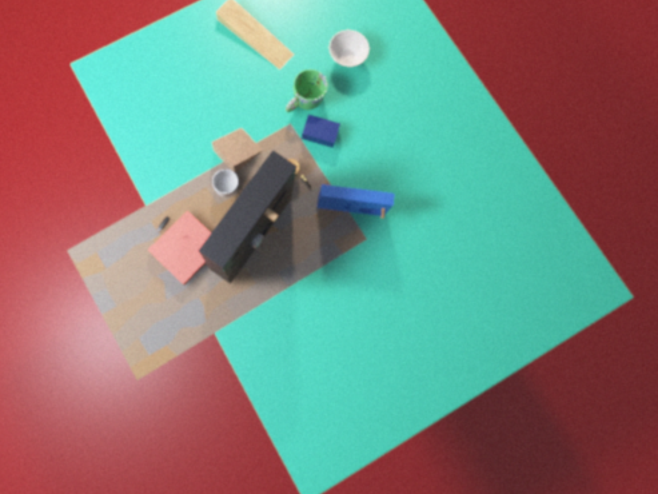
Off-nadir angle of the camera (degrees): 12
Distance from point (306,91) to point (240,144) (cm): 19
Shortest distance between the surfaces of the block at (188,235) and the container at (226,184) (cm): 7
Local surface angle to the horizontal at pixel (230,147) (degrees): 32
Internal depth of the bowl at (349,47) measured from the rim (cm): 4
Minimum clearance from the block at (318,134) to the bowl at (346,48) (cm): 12
